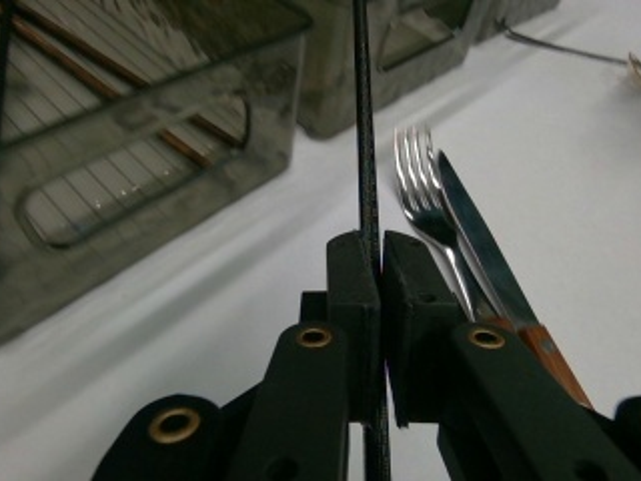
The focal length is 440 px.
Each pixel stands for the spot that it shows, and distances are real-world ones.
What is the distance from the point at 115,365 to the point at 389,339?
0.117m

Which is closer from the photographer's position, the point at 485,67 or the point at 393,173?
the point at 393,173

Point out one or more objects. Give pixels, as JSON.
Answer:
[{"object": "chopstick", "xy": [365, 141]}]

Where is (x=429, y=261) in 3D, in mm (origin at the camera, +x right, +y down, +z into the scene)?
(23, 4, 90)

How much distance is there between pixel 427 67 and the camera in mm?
270

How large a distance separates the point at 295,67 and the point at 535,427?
0.517 ft

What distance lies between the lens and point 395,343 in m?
0.081

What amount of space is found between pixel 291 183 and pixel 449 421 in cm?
16.2

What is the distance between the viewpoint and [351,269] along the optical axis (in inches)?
3.42

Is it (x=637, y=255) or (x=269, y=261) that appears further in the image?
(x=637, y=255)

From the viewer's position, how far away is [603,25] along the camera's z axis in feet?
1.255

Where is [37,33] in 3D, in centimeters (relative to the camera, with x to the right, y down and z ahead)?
(-16.5, -12.1, 25.6)

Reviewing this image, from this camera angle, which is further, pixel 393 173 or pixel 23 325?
pixel 393 173

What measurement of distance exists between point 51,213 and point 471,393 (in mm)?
190

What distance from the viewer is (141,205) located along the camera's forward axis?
0.530 feet

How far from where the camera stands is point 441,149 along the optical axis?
0.251 meters

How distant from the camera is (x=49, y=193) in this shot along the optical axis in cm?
19.5

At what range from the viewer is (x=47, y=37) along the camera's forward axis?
0.256 metres
